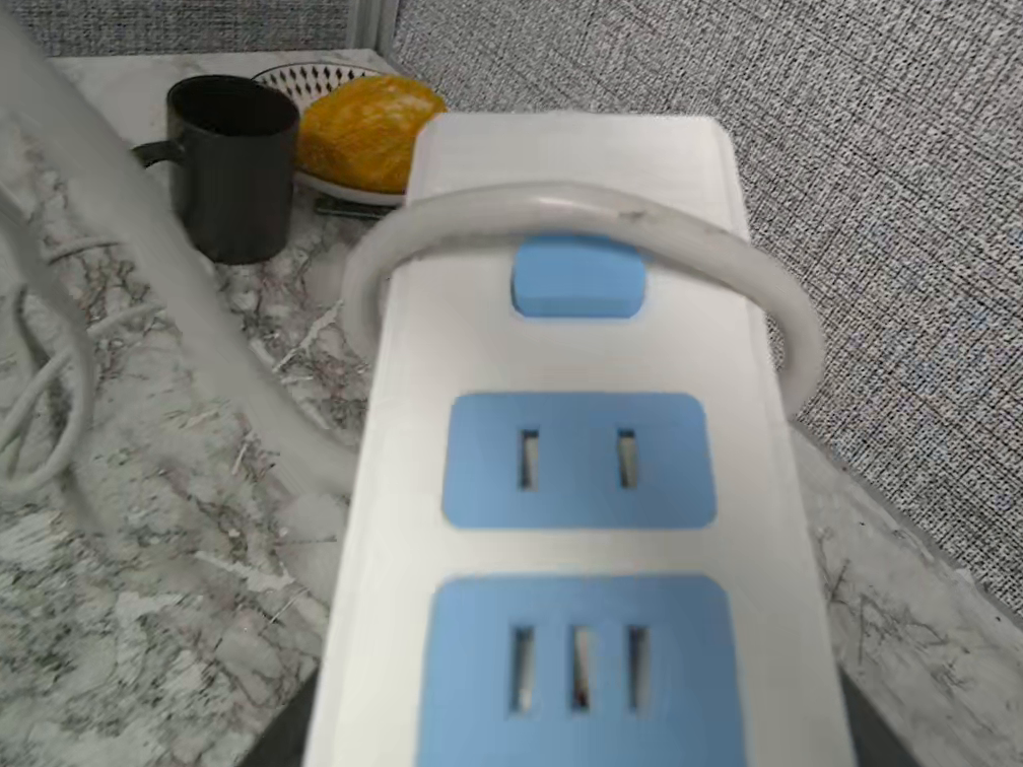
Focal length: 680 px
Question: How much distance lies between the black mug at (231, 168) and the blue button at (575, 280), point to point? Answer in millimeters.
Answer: 449 mm

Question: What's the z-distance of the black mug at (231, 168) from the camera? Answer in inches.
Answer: 18.5 in

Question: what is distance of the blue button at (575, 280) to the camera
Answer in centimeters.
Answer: 10.0 cm

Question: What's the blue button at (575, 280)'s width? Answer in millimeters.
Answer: 12 mm

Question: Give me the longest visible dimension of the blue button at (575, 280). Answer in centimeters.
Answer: 2.0 cm

